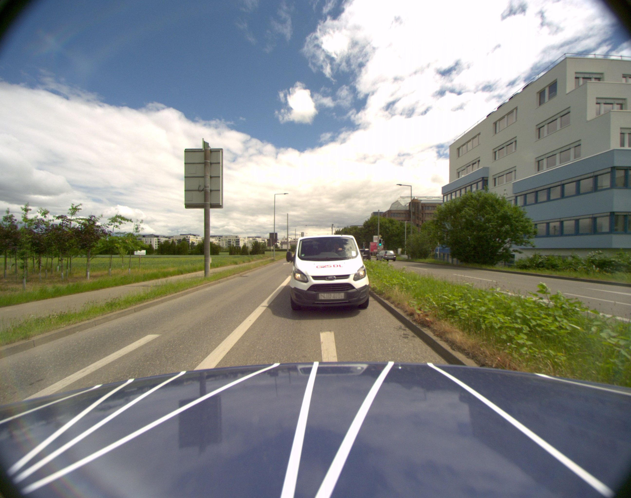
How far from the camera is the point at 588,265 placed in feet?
47.5

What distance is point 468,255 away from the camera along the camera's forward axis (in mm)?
17619

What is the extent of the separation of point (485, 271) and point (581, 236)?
13665 millimetres

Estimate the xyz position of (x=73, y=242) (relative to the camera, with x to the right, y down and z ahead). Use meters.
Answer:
(-21.20, -0.82, 19.30)

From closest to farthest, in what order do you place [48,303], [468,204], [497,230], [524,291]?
1. [524,291]
2. [48,303]
3. [497,230]
4. [468,204]

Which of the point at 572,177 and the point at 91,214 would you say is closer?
the point at 91,214

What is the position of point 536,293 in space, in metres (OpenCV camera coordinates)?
(7.77, 1.49, 7.83)

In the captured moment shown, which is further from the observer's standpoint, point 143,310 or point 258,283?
point 258,283

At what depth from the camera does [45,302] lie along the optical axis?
992 centimetres

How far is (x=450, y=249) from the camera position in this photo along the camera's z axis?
19.6m

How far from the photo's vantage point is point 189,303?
7.34m

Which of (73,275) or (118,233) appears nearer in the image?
(118,233)

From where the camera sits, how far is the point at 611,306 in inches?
242

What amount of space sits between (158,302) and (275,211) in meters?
27.8

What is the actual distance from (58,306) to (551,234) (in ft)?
141

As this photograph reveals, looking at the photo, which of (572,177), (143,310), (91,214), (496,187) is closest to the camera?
(143,310)

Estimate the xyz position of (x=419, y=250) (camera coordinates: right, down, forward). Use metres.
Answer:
(12.39, -0.15, 26.73)

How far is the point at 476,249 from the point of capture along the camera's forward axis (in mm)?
17861

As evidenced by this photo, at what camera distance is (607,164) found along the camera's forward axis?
18258 millimetres

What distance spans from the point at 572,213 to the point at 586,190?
21.6 ft

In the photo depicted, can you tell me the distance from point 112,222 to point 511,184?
43.5m

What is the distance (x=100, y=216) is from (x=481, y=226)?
31.1 metres

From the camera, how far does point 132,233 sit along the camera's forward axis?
18979 millimetres
